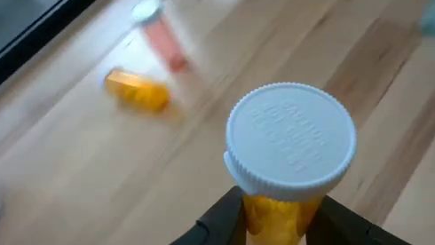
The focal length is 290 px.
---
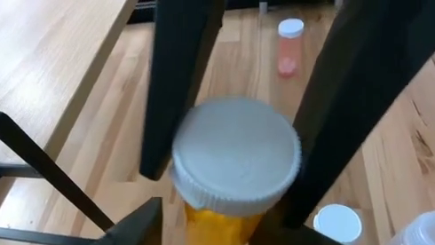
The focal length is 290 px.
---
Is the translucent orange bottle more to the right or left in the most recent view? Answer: right
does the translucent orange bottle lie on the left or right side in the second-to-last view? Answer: left
